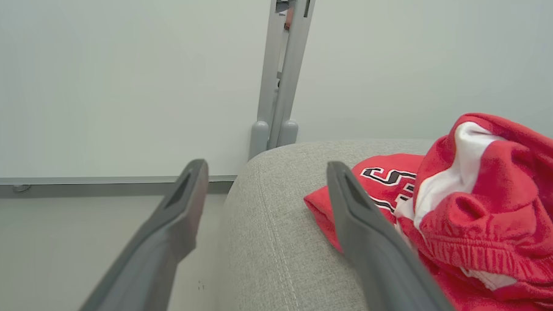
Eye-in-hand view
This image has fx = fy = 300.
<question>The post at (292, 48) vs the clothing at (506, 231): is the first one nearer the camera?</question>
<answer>no</answer>
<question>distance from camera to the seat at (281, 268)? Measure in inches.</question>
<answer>10.8 inches</answer>
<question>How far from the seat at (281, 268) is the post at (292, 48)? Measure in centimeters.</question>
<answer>46.2 centimeters</answer>
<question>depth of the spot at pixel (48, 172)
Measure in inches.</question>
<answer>24.8 inches</answer>
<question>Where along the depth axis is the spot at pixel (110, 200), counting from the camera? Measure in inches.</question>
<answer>28.2 inches</answer>
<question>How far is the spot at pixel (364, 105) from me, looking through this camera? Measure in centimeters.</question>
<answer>72.0 centimeters</answer>
